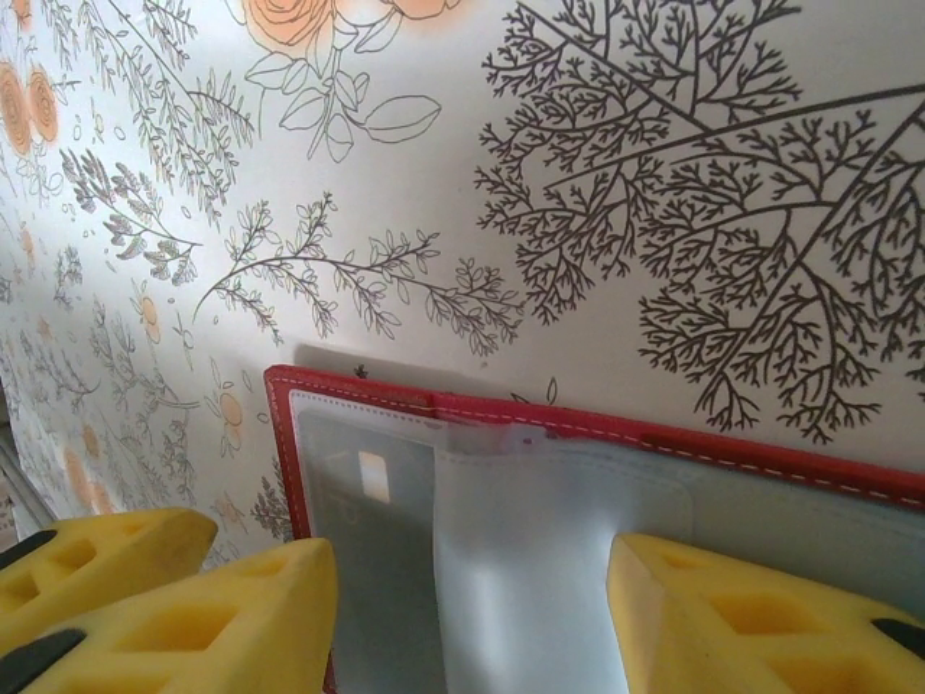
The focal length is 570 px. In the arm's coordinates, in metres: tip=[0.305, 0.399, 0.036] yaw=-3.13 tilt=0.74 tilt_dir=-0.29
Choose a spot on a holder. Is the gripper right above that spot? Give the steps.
Holder: pixel (578, 417)
Spot straight below the gripper: (523, 525)
Offset right in the picture ≈ 0.008 m
Offset up in the picture ≈ 0.022 m
Picture right, in the arm's axes = (cos(yaw), sin(yaw)) = (cos(-3.13), sin(-3.13)) = (-1.000, -0.012)
Picture up, in the arm's axes = (-sin(yaw), cos(yaw)) = (0.012, -1.000)
Move = offset right × picture right + offset up × picture up = 0.008 × (-1.000, -0.012) + 0.022 × (0.012, -1.000) = (-0.008, -0.022) m
New position = tip + move = (0.305, 0.399) + (-0.008, -0.022) = (0.297, 0.377) m
Length of the move = √((-0.008)² + (-0.022)²) = 0.023 m
Lined up (within 0.02 m)? 0.023 ≥ 0.02, so no
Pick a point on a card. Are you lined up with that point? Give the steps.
Card: pixel (369, 550)
Spot straight below the gripper: (523, 525)
Offset right in the picture ≈ -0.049 m
Offset up in the picture ≈ -0.026 m
Picture right, in the arm's axes = (cos(yaw), sin(yaw)) = (cos(-3.13), sin(-3.13)) = (-1.000, -0.012)
Picture up, in the arm's axes = (-sin(yaw), cos(yaw)) = (0.012, -1.000)
Move = offset right × picture right + offset up × picture up = -0.049 × (-1.000, -0.012) + (-0.026) × (0.012, -1.000) = (0.049, 0.027) m
New position = tip + move = (0.305, 0.399) + (0.049, 0.027) = (0.354, 0.426) m
Length of the move = √(0.049² + 0.027²) = 0.056 m
Lined up (within 0.02 m)? 0.056 ≥ 0.02, so no
